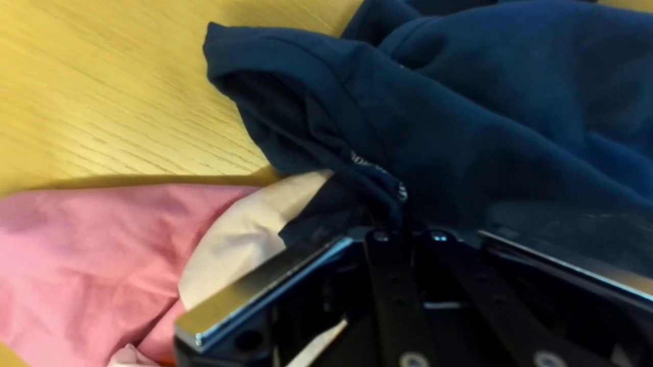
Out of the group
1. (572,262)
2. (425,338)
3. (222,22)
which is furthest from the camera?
(222,22)

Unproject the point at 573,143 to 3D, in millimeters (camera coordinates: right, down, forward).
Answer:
(103, -17, 156)

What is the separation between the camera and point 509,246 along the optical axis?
4.66 inches

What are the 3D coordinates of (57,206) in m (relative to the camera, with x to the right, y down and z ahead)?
(-0.133, 0.011, 0.185)

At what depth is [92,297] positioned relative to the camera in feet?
0.659

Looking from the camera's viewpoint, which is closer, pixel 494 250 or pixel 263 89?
pixel 494 250

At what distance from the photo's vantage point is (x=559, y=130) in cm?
15.4

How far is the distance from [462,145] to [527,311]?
0.255 ft

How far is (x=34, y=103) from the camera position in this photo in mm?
181

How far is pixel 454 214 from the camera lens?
0.528 feet

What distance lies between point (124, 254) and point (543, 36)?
21.6cm

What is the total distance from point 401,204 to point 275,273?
0.067 metres

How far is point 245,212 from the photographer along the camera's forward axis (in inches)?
7.22

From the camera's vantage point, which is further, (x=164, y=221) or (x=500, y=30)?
(x=164, y=221)

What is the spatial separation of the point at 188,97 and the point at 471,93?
0.427 ft

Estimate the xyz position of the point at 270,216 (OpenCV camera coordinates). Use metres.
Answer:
(-0.027, 0.015, 0.181)

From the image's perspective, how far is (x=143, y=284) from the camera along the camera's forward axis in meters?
0.204

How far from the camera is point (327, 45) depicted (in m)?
0.148

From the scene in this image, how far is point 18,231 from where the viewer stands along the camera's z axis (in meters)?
0.180

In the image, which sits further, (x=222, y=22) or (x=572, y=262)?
(x=222, y=22)

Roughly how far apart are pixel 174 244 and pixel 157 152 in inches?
1.92

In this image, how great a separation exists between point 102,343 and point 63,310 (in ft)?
0.097

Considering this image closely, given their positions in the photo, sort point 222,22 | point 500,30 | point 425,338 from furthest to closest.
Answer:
1. point 222,22
2. point 500,30
3. point 425,338
